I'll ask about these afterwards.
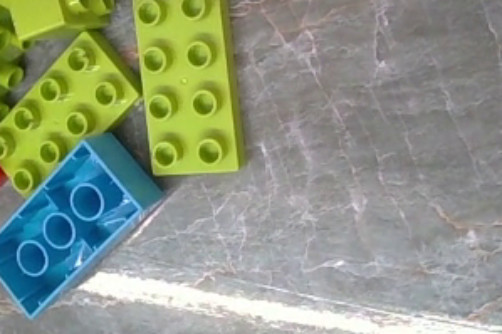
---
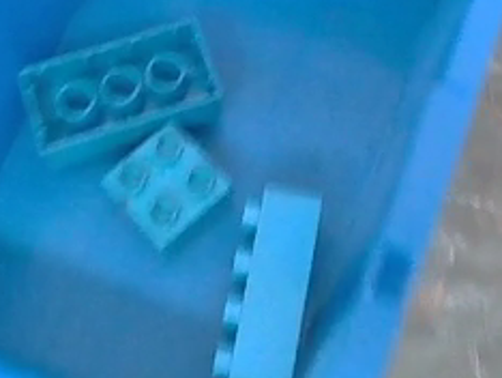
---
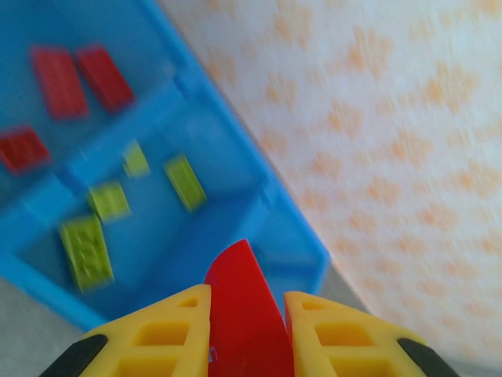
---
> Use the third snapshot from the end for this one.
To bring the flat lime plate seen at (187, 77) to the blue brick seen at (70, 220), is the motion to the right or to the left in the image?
left
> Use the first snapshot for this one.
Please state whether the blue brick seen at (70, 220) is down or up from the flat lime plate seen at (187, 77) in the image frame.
down
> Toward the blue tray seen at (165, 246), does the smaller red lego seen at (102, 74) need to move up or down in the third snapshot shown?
down
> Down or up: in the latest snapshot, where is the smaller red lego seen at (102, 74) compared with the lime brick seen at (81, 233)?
up
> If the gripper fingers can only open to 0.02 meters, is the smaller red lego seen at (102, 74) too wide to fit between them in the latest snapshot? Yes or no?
yes
